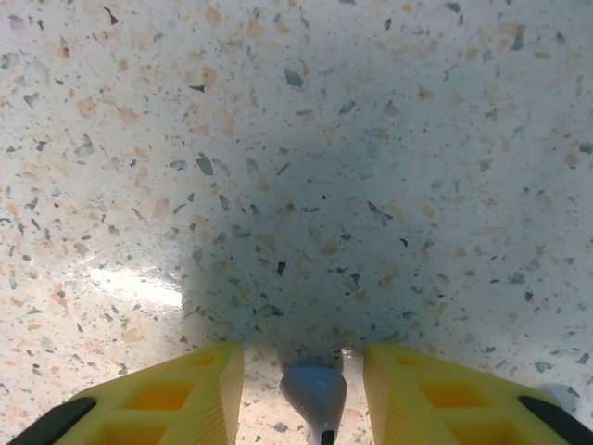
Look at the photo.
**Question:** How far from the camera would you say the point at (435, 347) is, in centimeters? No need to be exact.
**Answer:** 9 cm.

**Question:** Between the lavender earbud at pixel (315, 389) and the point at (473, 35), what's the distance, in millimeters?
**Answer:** 84 mm.

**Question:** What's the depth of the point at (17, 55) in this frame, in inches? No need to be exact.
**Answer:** 3 in.

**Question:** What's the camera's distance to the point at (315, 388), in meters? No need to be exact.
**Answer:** 0.09 m.

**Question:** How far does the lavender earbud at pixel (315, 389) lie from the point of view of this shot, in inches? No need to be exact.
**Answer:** 3 in.

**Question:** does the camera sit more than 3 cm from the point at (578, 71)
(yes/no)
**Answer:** Yes.

